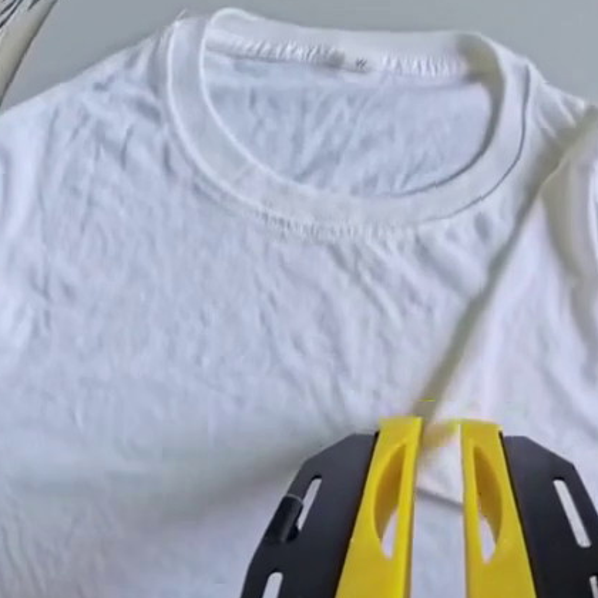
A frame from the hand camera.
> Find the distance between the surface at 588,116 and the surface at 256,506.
29.0 cm
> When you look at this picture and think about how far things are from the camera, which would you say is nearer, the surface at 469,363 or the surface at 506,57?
The surface at 469,363
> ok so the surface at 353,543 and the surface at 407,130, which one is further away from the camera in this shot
The surface at 407,130
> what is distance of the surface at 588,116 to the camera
20.3 cm
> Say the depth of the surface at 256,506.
15.8 cm
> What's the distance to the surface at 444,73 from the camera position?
20.2 cm
